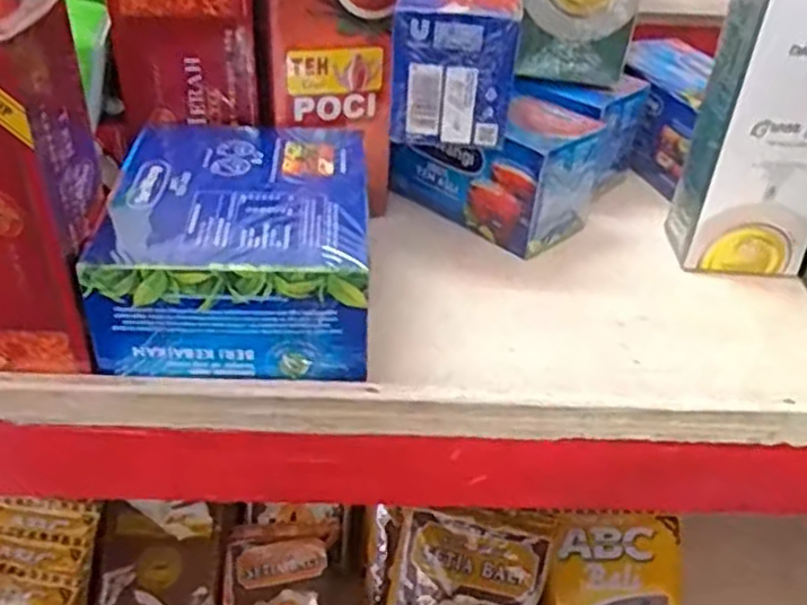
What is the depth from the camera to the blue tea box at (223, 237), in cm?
34.7
